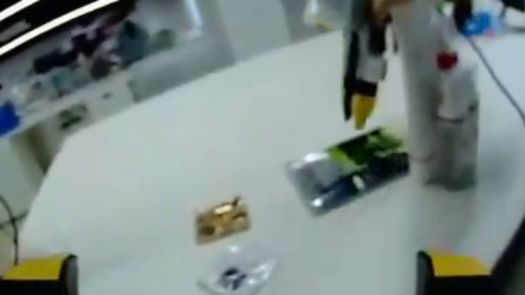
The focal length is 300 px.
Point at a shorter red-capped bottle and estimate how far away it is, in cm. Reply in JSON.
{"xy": [454, 126], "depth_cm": 22.7}
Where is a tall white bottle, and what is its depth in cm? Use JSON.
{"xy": [419, 84], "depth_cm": 23.6}
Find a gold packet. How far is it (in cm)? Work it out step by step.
Position in the image: (222, 221)
Edge pixels: (195, 228), (248, 211)
Apparent span = sqrt((248 - 195)^2 + (228 - 211)^2) = 56 px
Actual span ≈ 6.6 cm
Distance = focal length * actual span / apparent span = 300 * 6.6 / 56 = 35.4 cm
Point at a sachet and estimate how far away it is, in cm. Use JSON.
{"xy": [349, 168], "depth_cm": 35.1}
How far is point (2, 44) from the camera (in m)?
3.758
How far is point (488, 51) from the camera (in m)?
0.560
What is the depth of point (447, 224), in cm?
21.9
